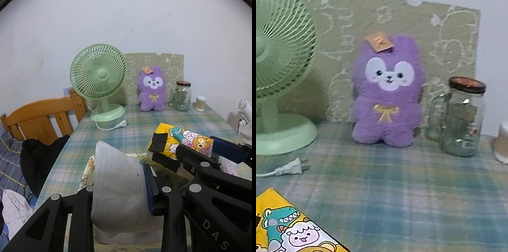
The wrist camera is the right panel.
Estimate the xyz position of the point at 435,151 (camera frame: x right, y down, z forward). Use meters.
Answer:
(0.105, 0.047, 0.560)

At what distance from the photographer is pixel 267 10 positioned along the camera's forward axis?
394 mm

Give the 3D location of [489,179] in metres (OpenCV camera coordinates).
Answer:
(0.194, 0.083, 0.483)

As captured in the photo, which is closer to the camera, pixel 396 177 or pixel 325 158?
pixel 396 177

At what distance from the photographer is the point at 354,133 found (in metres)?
0.564

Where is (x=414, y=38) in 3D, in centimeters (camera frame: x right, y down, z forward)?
(7.4, -18.6, 58.9)

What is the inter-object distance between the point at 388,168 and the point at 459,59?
0.295 meters

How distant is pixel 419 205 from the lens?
402 mm

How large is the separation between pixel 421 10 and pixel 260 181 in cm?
45.6

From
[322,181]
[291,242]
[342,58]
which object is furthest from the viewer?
[342,58]

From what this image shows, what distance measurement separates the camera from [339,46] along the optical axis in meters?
0.600

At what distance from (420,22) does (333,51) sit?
197 millimetres

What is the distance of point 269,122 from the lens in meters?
0.543

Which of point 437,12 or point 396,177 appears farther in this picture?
point 437,12

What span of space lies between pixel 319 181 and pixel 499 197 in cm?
29.6

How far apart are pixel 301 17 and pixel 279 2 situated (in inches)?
1.68

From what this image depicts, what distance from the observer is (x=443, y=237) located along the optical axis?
0.345 metres

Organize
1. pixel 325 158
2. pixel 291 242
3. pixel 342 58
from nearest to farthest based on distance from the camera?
pixel 291 242 → pixel 325 158 → pixel 342 58

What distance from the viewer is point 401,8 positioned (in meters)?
0.566

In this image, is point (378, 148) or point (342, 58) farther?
point (342, 58)

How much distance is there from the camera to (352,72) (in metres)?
0.579

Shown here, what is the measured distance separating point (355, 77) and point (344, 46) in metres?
0.085

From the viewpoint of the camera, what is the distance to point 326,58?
2.001 ft
